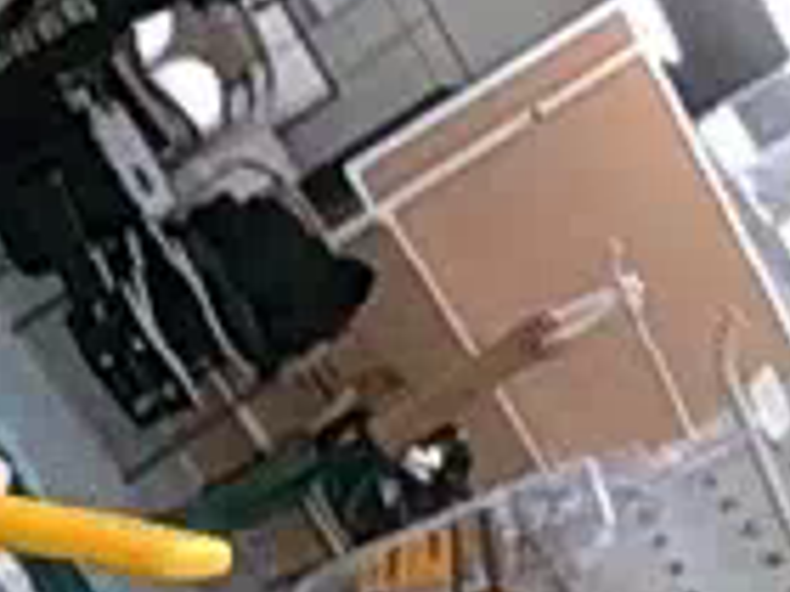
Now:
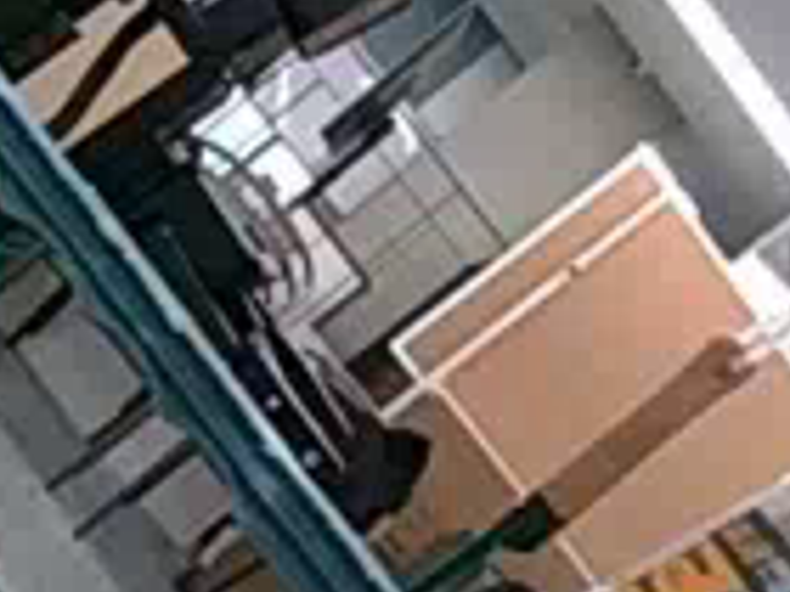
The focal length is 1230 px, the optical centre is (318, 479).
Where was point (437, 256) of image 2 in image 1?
[410, 73]
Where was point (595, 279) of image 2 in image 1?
[556, 125]
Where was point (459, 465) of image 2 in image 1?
[403, 299]
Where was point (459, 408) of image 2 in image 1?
[408, 244]
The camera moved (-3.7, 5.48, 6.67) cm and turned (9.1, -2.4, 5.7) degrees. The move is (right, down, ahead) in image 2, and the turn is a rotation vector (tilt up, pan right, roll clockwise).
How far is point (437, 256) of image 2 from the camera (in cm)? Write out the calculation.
Match in image 1: (410, 73)
Lens distortion: small
With the camera's turn undone = (410, 73) rotated by (-9.1, 2.4, -5.7) degrees = (428, 270)
Disparity in y = 270 - 256 = 14 px
Pixels from centre = 270 - 479 = -209 px
Depth = (focal length · move down - pixels from centre · move ahead) / disparity = (1230 · 5.48 - (-209) · 6.67) / 14 = (6740.4 - (-1394.03)) / 14 = 8134.43 / 14 = 581.0 cm
